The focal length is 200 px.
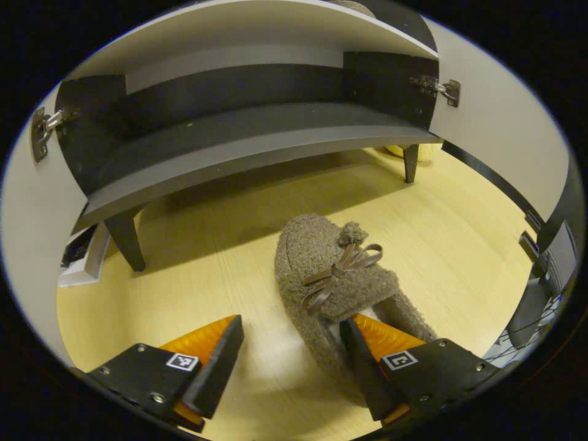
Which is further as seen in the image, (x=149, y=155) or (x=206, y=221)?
(x=206, y=221)

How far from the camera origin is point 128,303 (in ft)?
0.508

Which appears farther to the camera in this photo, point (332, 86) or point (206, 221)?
point (332, 86)

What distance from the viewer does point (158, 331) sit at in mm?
138

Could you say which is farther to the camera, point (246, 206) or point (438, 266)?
point (246, 206)

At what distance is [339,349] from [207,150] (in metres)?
0.217

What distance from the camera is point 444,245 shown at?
213mm

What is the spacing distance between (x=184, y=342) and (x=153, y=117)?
39.2cm

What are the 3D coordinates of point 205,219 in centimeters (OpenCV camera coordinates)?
(-12.6, -0.2, 25.9)

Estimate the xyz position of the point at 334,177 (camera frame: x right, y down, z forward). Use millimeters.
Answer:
(71, -84, 327)

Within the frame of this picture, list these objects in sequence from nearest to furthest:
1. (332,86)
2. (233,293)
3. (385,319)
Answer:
(385,319), (233,293), (332,86)

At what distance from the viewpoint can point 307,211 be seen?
0.877 feet

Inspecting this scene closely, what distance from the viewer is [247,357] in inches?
5.16

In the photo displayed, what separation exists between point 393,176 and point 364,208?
13.6cm

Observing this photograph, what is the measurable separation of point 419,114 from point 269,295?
0.375 m

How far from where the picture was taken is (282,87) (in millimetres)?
308

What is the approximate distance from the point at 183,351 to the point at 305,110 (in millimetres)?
349

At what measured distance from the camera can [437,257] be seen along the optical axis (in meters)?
0.201

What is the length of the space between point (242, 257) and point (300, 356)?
0.137 metres

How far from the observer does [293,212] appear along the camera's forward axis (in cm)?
26.5

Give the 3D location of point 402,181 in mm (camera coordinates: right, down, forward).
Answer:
(204, -84, 322)

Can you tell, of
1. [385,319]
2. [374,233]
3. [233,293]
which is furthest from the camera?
[374,233]

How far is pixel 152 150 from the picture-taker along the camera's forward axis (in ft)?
0.574
